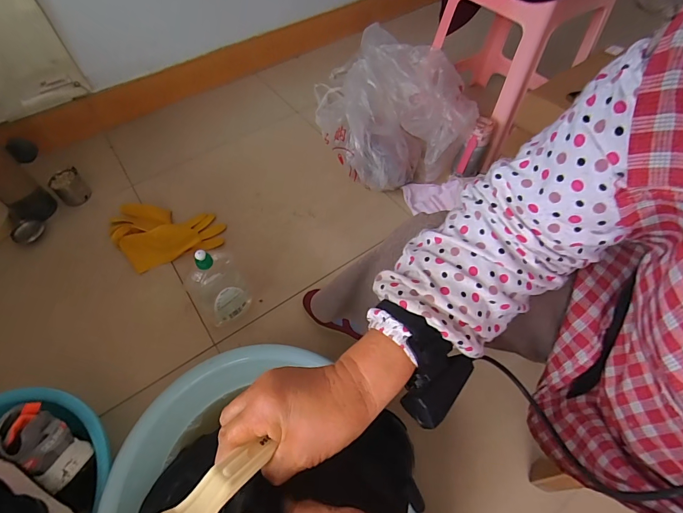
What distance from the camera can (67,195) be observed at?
1024 mm

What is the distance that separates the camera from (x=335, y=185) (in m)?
1.06

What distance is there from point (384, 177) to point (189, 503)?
0.83 m

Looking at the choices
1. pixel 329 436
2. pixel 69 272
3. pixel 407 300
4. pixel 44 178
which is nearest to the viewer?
pixel 329 436

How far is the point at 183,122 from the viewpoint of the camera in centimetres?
129.9

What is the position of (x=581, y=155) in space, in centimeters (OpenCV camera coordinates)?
(15.6, -6.7, 24.3)

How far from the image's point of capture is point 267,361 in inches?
24.95

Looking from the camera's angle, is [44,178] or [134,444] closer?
[134,444]

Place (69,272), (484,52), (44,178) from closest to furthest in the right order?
(69,272), (44,178), (484,52)

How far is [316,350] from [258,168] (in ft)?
1.97

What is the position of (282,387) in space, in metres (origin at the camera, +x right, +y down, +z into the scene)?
(-0.046, 0.098, 0.273)

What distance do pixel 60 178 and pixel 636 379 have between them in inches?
53.17

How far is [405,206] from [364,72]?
0.41 meters

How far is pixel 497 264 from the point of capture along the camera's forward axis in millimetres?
301

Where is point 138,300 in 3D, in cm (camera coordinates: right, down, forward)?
(-51.8, 11.2, 87.7)

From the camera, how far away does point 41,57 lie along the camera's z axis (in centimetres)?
103.3

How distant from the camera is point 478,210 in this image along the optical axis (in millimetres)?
315

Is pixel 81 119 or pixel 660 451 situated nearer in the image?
pixel 660 451

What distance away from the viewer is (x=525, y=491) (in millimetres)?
682

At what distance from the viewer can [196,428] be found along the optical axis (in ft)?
2.10

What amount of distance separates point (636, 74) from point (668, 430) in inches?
12.18

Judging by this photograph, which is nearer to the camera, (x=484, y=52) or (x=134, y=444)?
(x=134, y=444)

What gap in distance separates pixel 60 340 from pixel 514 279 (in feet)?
3.34
